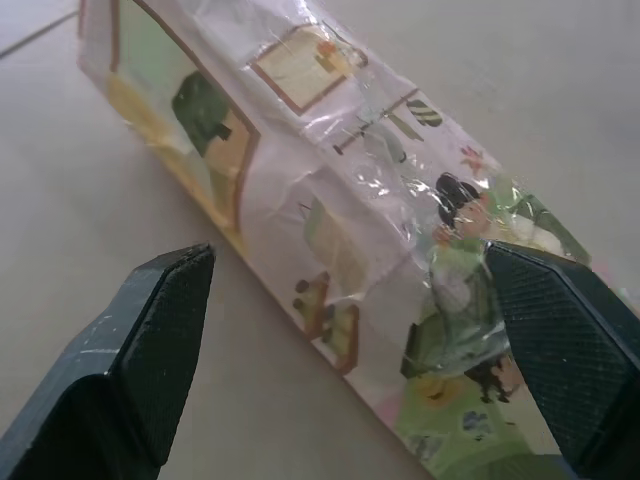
<question>Tell me how far into the scene the surface at column 177, row 153 sits, measured from the camera. In mm, please. Roughly is fine. Return JSON.</question>
<answer>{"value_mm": 132}</answer>
<question>Tell me how far into the scene the surface at column 189, row 120 sits, measured from the camera. In mm, please. Roughly is fine. Return JSON.</question>
<answer>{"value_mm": 123}</answer>
<question>Tell me how far into the scene the surface at column 339, row 28 sits, measured from the camera. In mm, please. Roughly is fine. Return JSON.</question>
<answer>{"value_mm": 119}</answer>
<question>Tell me how far into the scene the surface at column 192, row 134 sits, measured from the camera. In mm, please. Roughly is fine. Return JSON.</question>
<answer>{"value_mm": 125}</answer>
<question>Tell me how far into the scene the surface at column 271, row 59 sits, measured from the camera. In mm, please. Roughly is fine. Return JSON.</question>
<answer>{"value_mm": 108}</answer>
<question>Tell me how far into the scene the surface at column 440, row 128 sits, measured from the camera. In mm, please. Roughly is fine. Return JSON.</question>
<answer>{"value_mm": 115}</answer>
<question>Let me check the distance from the surface at column 177, row 153 to the surface at column 339, row 28. In mm, please. Roughly is fine. Return JSON.</question>
<answer>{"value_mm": 66}</answer>
<question>Let me know the depth of the surface at column 121, row 436. In mm, please. Roughly is fine. Return JSON.</question>
<answer>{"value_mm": 61}</answer>
